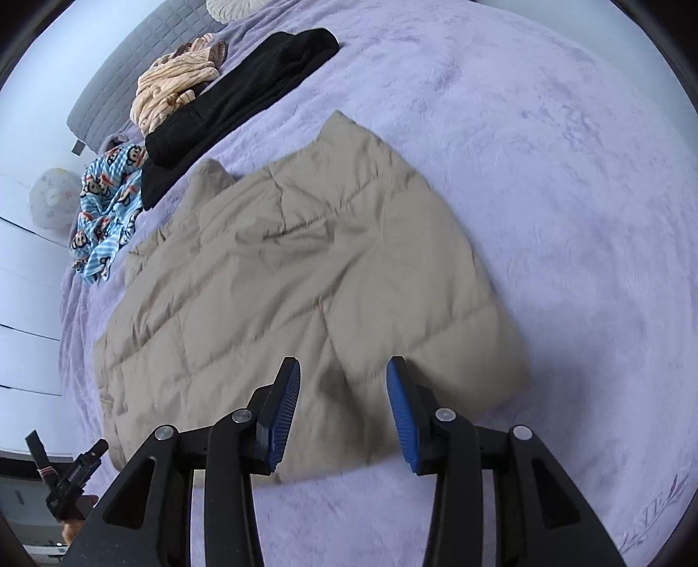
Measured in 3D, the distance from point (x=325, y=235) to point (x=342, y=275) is 3.2 cm.
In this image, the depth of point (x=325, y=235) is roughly 17.6 cm.
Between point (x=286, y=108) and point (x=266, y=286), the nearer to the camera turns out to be point (x=266, y=286).
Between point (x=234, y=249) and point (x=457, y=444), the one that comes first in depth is point (x=457, y=444).
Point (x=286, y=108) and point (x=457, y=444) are 43.1 cm apart.
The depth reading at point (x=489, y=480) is 13.0 cm.
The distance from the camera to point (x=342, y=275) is 16.6 cm.
